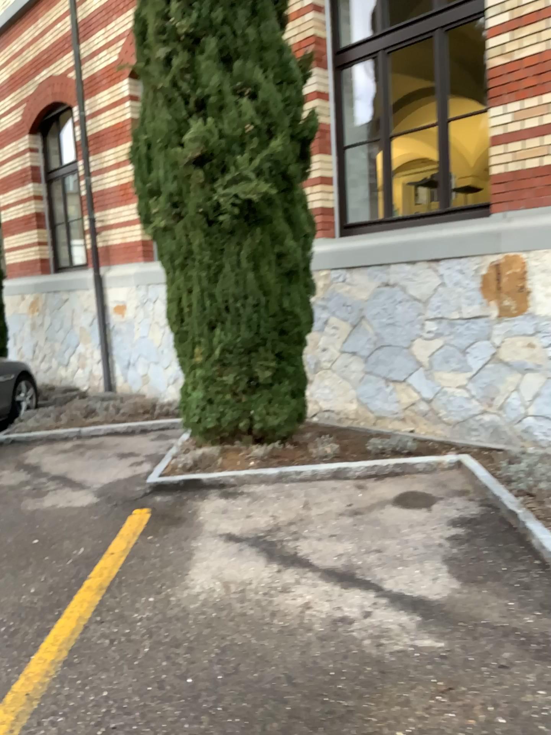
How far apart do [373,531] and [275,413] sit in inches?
60.8

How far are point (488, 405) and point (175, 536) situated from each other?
2616 millimetres

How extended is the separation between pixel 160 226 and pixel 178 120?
78 centimetres

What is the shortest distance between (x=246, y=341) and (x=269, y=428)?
73 centimetres

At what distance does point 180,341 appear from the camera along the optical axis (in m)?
4.88

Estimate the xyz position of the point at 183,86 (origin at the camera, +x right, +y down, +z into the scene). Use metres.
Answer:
(-0.65, -1.97, 4.43)

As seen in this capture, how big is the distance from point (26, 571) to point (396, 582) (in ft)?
6.56

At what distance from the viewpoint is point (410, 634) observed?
2445 millimetres

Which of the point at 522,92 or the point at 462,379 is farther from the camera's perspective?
the point at 462,379

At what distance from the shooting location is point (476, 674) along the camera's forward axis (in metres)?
2.17

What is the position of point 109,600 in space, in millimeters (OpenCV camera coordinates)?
(-793, 1155, 2953)

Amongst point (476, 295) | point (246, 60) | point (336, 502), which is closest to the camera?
point (336, 502)

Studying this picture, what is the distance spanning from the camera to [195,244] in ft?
15.0

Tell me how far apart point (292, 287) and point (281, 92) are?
4.75 feet

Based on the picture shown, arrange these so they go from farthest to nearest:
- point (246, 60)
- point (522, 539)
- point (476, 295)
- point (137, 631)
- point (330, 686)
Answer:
point (476, 295) > point (246, 60) > point (522, 539) > point (137, 631) > point (330, 686)

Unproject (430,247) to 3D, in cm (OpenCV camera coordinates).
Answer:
(126, -91, 498)

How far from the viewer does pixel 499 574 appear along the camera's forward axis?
287 cm

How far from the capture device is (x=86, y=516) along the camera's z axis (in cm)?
413

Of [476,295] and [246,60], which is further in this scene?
[476,295]

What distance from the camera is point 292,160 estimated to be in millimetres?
4629

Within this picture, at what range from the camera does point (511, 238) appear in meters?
4.54

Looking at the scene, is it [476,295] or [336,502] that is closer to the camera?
[336,502]

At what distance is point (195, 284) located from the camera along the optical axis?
184 inches
